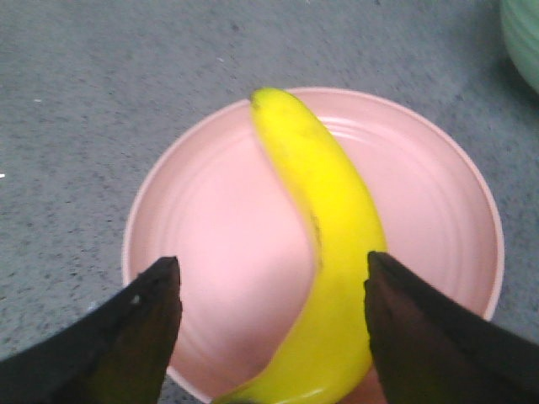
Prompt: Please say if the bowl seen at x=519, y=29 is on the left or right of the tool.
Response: right

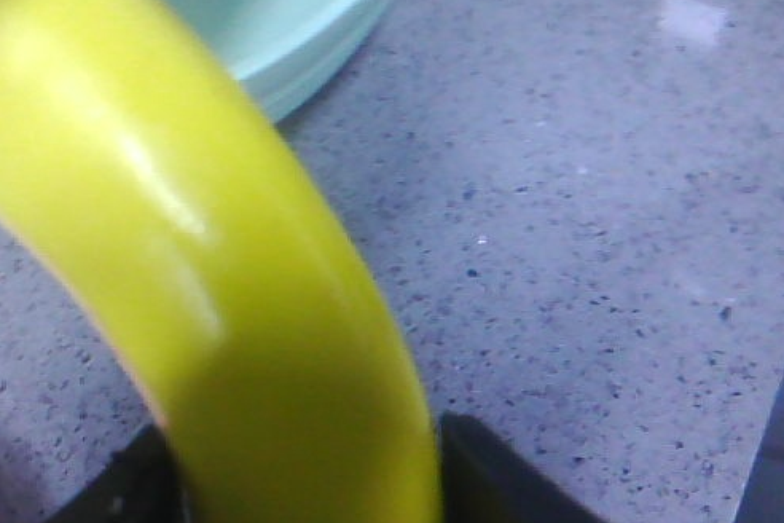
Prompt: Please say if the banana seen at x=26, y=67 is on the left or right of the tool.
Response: left

